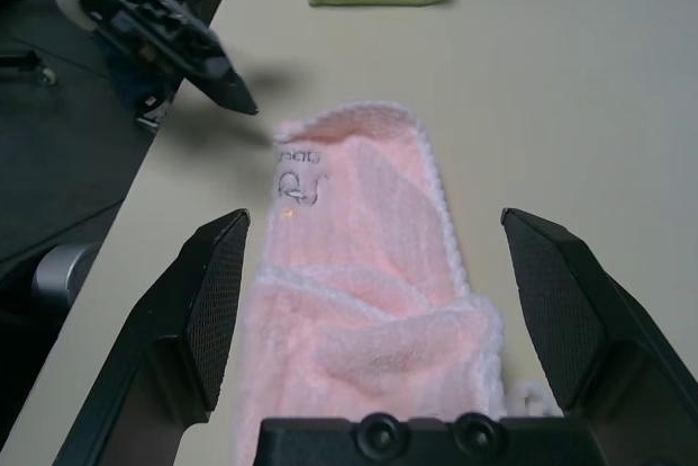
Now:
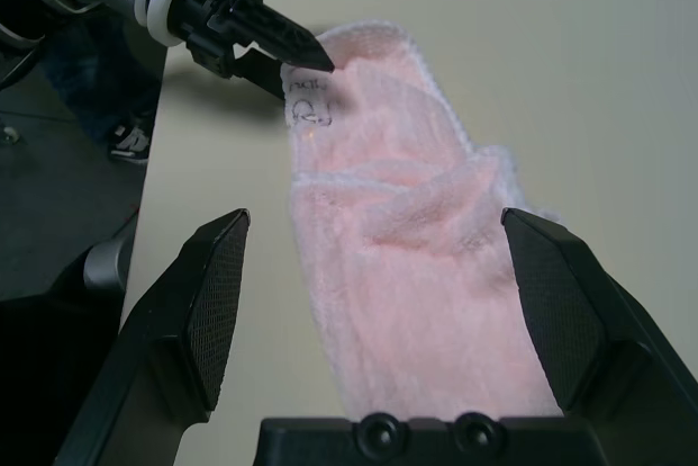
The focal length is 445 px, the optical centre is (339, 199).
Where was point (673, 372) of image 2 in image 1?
on the gripper
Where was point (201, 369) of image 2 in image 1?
on the gripper
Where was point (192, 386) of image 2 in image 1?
on the gripper
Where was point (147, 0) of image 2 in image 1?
moved
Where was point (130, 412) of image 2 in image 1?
on the gripper
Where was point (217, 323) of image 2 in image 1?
on the gripper
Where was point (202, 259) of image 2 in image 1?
on the gripper
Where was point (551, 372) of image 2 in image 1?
on the gripper
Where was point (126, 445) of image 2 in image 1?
on the gripper
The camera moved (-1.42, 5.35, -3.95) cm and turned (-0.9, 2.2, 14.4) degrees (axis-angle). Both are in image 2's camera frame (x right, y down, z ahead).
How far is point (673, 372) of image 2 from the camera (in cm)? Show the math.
In image 1: it moves with the camera, so can't triangulate
Estimated depth: about 6.6 cm
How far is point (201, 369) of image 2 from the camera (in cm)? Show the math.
In image 1: it moves with the camera, so can't triangulate
Estimated depth: about 8.8 cm
